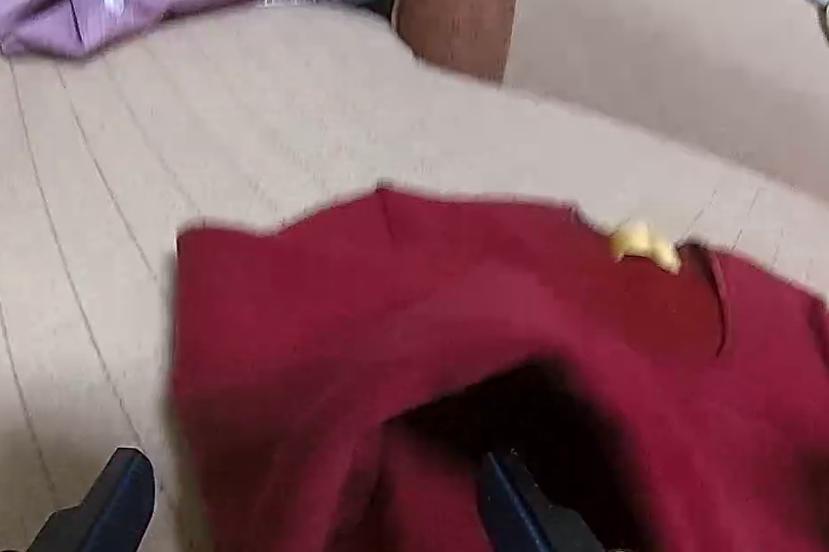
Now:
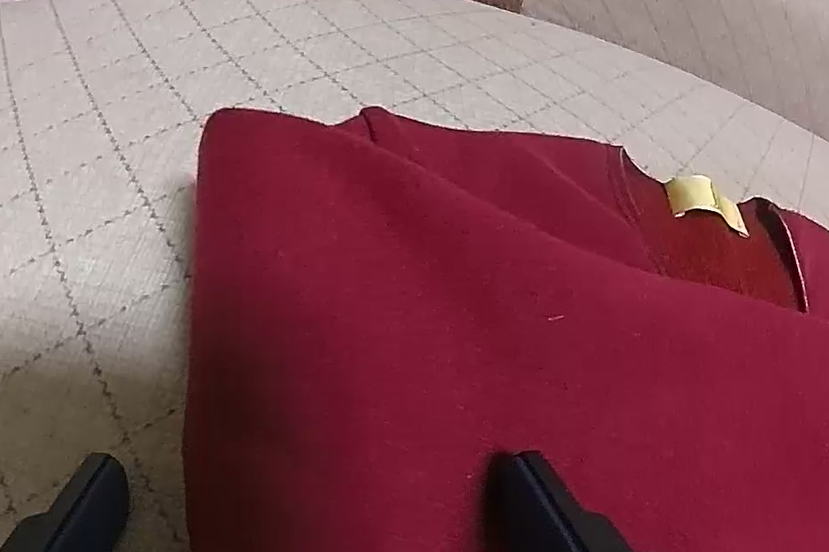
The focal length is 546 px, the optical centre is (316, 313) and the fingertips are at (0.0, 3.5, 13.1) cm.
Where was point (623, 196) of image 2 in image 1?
[572, 248]
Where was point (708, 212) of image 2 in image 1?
[641, 257]
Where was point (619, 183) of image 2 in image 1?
[569, 237]
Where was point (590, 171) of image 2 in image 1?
[547, 228]
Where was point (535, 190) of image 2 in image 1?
[500, 245]
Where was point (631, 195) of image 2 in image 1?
[578, 247]
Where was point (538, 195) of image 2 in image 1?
[503, 249]
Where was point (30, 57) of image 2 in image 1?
[101, 122]
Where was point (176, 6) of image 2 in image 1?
[222, 83]
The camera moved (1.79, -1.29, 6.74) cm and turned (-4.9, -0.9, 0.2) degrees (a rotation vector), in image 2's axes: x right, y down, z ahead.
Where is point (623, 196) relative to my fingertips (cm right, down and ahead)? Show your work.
Same point in image 1: (572, 248)
Lens distortion: too large to triangulate
Estimated depth: about 18.0 cm
Right of the camera: about 11.7 cm
Down from the camera: about -4.4 cm
Offset = (right, down, depth) - fingertips = (11.7, -4.4, 18.0) - (0.0, 3.5, 13.1) = (11.7, -7.9, 4.9) cm
Would closing now pinch that exact spot? no
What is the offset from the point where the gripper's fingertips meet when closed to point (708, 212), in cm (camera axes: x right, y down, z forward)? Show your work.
Same point in image 1: (641, 257)
Lens distortion: too large to triangulate
Estimated depth: about 18.4 cm
Right of the camera: about 16.6 cm
Down from the camera: about -4.3 cm
Offset = (right, down, depth) - fingertips = (16.6, -4.3, 18.4) - (0.0, 3.5, 13.1) = (16.6, -7.8, 5.3) cm
Would closing now pinch that exact spot? no
